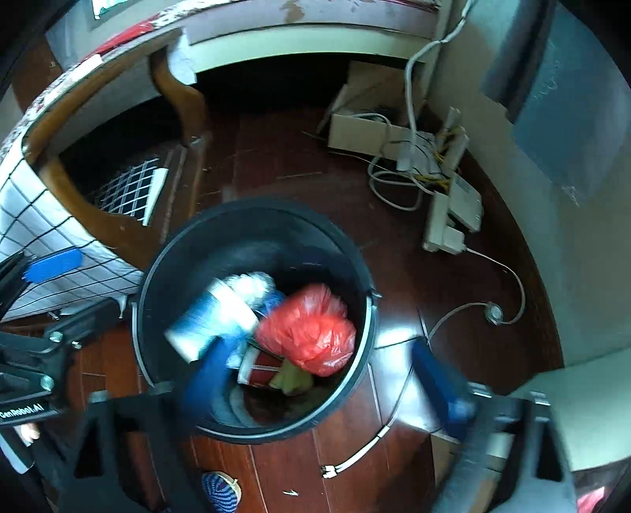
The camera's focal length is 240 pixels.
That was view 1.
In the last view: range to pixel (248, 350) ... 13.7 inches
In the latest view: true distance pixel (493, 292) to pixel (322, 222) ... 18.2 inches
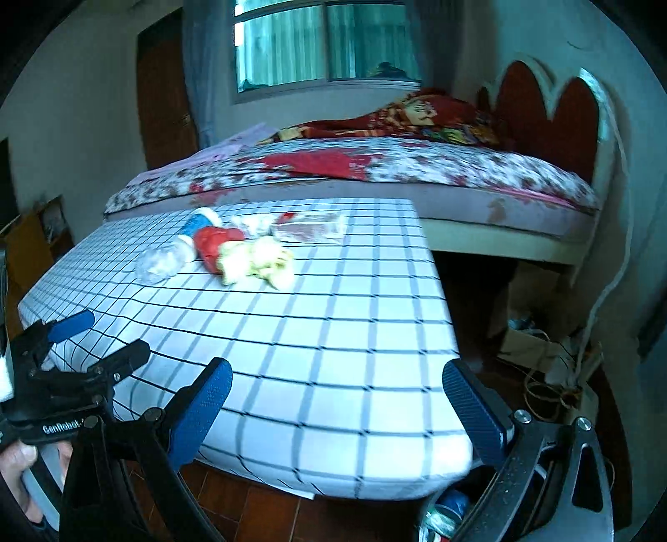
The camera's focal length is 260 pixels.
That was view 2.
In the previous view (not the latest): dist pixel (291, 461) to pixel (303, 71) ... 41.0 inches
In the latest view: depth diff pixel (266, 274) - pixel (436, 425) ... 6.3 inches
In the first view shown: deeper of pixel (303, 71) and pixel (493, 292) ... pixel (303, 71)
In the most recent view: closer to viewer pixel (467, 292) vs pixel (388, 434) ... pixel (388, 434)
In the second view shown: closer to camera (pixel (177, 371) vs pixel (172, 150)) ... pixel (177, 371)
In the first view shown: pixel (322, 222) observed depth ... 9.3 inches
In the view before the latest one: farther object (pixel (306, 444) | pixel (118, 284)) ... pixel (306, 444)
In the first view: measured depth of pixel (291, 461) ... 12.9 inches
